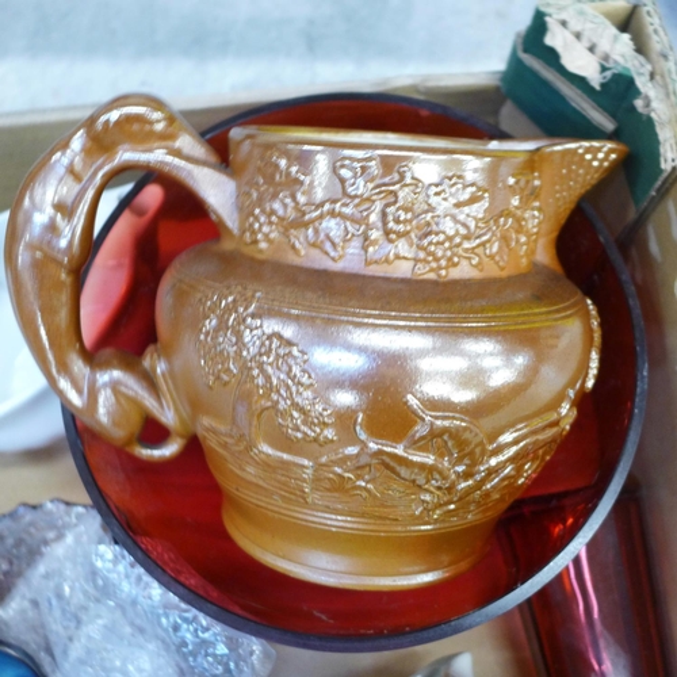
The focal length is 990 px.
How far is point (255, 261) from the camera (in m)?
0.306
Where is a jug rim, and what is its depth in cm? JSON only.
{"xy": [391, 141], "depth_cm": 30.1}
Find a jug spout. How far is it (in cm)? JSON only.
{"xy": [569, 184], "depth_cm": 31.8}
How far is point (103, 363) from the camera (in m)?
0.328
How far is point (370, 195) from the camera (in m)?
0.290
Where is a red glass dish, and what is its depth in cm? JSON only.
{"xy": [191, 493], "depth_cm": 41.6}
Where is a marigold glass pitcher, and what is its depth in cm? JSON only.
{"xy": [331, 329], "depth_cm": 28.8}
